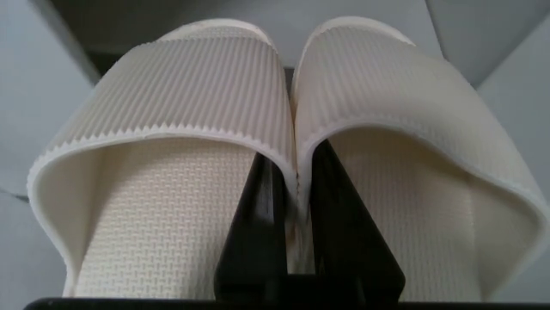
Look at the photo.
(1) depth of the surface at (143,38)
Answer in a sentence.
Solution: The estimated depth of the surface at (143,38) from the camera is 10.0 in.
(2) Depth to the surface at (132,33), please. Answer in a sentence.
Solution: The surface at (132,33) appears at a camera distance of 10.1 in.
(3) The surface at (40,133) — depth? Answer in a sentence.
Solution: From the lens, the surface at (40,133) is about 9.5 in away.
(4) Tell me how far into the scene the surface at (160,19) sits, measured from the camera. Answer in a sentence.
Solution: In camera coordinates, the surface at (160,19) has a depth of 10.2 in.
